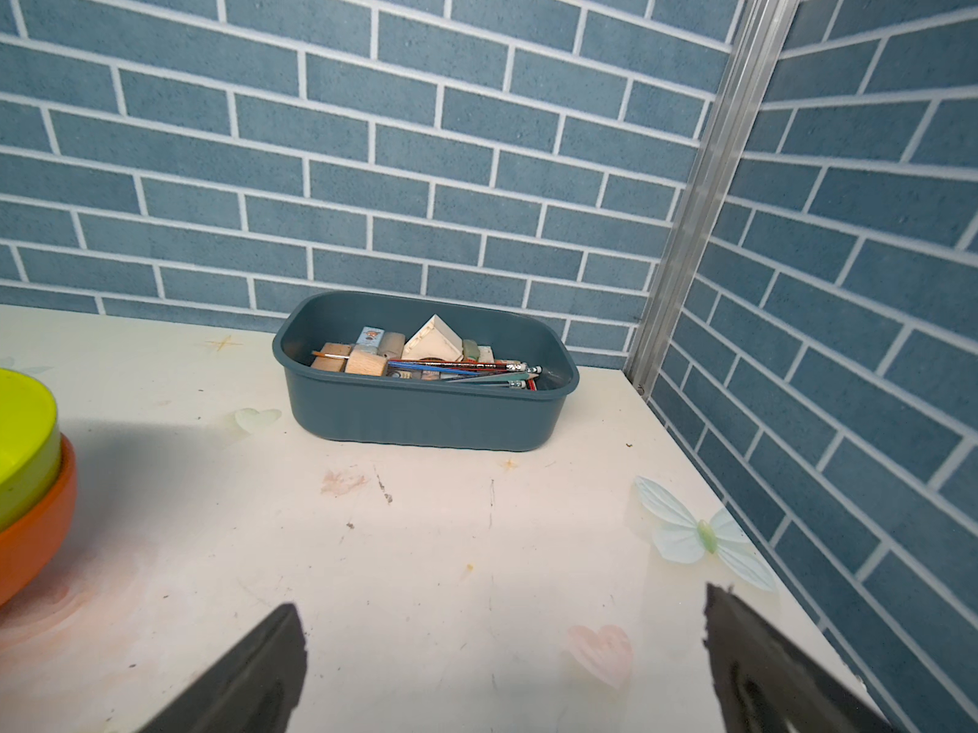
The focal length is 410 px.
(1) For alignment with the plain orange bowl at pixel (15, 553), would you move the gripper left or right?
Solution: left
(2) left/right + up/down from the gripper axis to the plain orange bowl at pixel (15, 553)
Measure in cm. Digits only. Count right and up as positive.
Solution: -20.0, -4.8
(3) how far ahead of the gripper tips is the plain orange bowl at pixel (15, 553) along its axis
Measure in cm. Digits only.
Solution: 5.8
